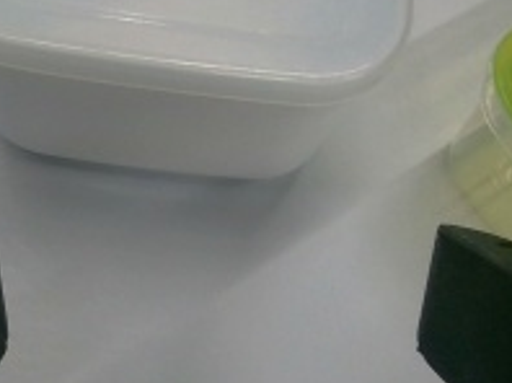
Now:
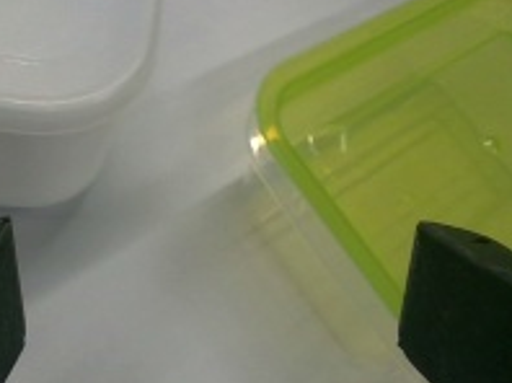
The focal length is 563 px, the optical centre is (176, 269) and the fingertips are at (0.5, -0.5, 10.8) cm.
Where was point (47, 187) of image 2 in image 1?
[278, 158]
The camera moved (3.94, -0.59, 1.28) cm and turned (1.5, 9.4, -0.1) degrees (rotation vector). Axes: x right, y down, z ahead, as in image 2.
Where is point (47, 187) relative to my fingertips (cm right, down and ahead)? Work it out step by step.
Match in image 1: (278, 158)
Lens distortion: small
Without the rotation = (278, 158) rotated by (-1.5, -9.4, 0.1) degrees = (184, 175)
Parallax in x = 184 - 47 = 137 px
Pixels from centre = 184 - 176 = 8 px
Depth = (focal length · move right - pixels from centre · move ahead) / parallax = (563 · 3.94 - 8 · 1.28) / 137 = (2218.22 - 10.24) / 137 = 2207.98 / 137 = 16.1 cm
Right of the camera = (x - centre x) · depth / focal length = (47 - 176) · 16.1 / 563 = -3.7 cm
Down from the camera = (y - centre y) · depth / focal length = (187 - 269) · 16.1 / 563 = -2.3 cm
Offset = (right, down, depth) - fingertips = (-3.7, -2.3, 16.1) - (0.5, -0.5, 10.8) = (-4.2, -1.8, 5.3) cm
If I closed now, would that point be between the fingertips? no
